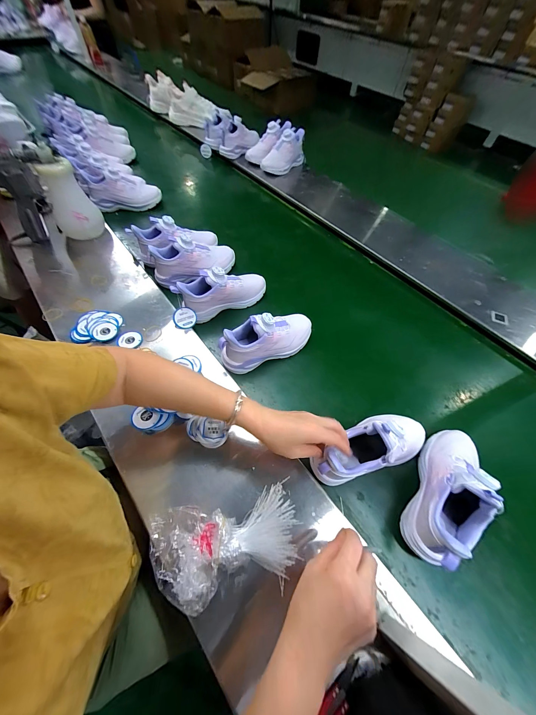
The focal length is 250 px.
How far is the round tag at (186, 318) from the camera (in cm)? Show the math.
Edges: (172, 318), (196, 318)
True size across the line of sight ≈ 5.4 cm
Size in the image = 196 - 172 = 24 px
Distance = focal length · true size / size in the image = 250 · 5.4 / 24 = 56.2 cm
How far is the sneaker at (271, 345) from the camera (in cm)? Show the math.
Edges: (220, 355), (310, 320)
True size across the line of sight ≈ 20.8 cm
Size in the image = √((310 - 220)² + (355 - 320)²) = 97 px
Distance = focal length · true size / size in the image = 250 · 20.8 / 97 = 53.6 cm
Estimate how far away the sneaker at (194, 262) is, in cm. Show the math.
Edges: (154, 272), (233, 251)
True size across the line of sight ≈ 21.3 cm
Size in the image = √((233 - 154)² + (272 - 251)²) = 82 px
Distance = focal length · true size / size in the image = 250 · 21.3 / 82 = 64.9 cm
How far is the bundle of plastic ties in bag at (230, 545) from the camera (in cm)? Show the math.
Edges: (150, 560), (298, 523)
True size across the line of sight ≈ 21.3 cm
Size in the image = √((298 - 150)² + (560 - 523)²) = 153 px
Distance = focal length · true size / size in the image = 250 · 21.3 / 153 = 34.8 cm
